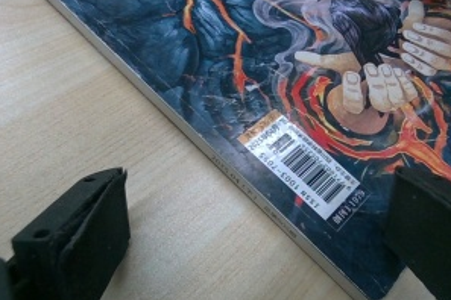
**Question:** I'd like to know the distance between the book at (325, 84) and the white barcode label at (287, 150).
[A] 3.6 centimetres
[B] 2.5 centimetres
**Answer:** [A] 3.6 centimetres

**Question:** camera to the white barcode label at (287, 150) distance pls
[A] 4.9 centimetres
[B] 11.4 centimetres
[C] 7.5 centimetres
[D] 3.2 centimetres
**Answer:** [B] 11.4 centimetres

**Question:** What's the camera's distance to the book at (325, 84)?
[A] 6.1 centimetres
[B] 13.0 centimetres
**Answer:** [B] 13.0 centimetres

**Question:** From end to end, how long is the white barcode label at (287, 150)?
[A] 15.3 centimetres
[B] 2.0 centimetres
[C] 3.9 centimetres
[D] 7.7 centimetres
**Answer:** [C] 3.9 centimetres

